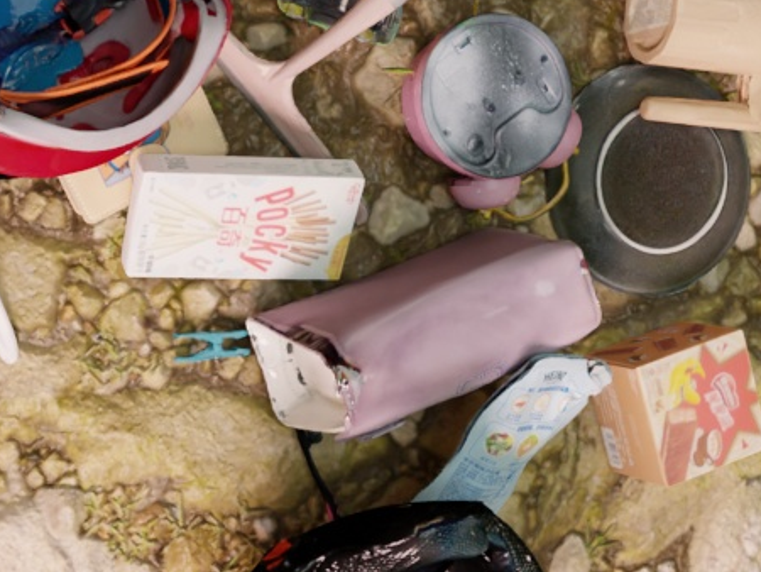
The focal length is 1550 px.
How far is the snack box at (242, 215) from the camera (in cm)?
105.9
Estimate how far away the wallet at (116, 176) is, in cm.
105.7
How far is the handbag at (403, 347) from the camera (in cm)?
105.2
